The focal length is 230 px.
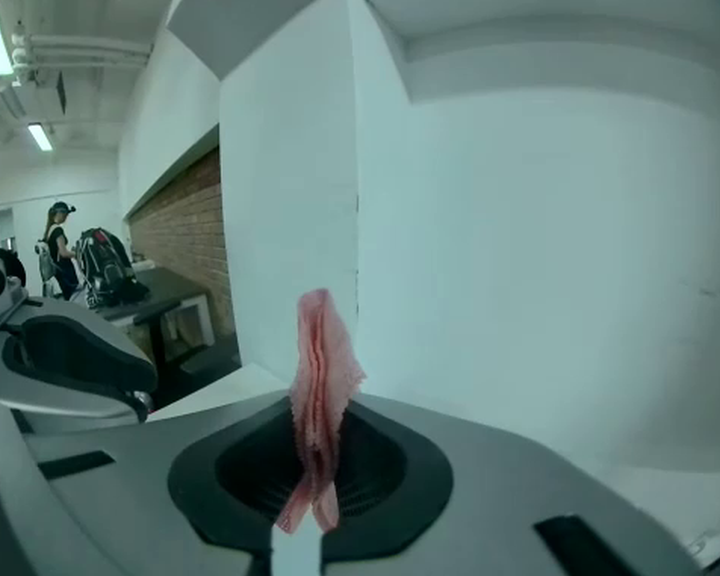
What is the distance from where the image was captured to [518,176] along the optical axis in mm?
319

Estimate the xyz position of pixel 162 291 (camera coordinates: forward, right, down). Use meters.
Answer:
(0.987, -1.081, 0.032)

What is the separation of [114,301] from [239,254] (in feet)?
3.208

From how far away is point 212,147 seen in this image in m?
0.692

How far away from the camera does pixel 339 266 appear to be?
0.318 metres

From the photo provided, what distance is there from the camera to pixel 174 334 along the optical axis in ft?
5.624

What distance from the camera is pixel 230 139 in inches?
15.83

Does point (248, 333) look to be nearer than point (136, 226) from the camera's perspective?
Yes

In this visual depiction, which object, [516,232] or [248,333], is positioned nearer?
[516,232]

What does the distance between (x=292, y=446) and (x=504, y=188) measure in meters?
0.436

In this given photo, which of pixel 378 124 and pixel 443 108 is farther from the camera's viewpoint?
pixel 443 108

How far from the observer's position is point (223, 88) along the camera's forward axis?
37.5 centimetres

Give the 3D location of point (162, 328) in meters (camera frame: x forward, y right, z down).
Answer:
(0.823, -0.903, 0.206)

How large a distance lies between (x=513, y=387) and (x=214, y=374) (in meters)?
0.712

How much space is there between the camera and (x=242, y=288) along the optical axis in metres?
0.500

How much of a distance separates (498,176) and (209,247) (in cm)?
117.6

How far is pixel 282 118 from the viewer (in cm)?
30.6
